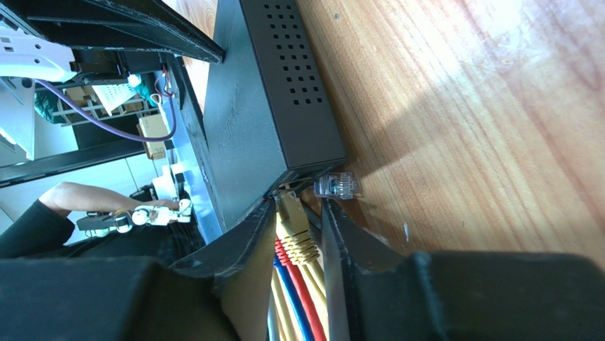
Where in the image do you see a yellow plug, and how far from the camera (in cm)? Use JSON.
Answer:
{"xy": [292, 220], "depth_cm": 14.0}

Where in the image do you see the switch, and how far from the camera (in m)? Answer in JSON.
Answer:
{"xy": [248, 121], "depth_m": 0.143}

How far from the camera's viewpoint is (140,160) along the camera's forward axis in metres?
4.295

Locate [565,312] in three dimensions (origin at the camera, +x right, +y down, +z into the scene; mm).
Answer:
(27, 14, 31)

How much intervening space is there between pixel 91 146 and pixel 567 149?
16.829ft

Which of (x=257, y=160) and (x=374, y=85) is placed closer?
(x=374, y=85)

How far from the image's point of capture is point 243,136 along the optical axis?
0.507ft

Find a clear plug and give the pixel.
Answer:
[336,186]

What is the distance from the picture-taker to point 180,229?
1026 mm

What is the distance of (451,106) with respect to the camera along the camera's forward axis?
0.084 m

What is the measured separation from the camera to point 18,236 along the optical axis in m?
0.870

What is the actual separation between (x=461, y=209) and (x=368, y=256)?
3.5 cm

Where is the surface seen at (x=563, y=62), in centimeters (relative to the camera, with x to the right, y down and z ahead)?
(5.2, -2.1, 6.0)

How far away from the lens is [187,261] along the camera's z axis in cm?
7.5

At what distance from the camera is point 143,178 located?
422.7 centimetres

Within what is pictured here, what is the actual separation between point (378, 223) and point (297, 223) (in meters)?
0.036

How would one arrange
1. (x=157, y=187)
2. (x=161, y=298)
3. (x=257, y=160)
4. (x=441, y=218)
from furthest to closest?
(x=157, y=187) > (x=257, y=160) > (x=441, y=218) > (x=161, y=298)

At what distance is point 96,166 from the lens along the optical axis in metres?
4.065

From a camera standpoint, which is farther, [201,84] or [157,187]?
[157,187]

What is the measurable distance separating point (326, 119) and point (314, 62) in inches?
1.03
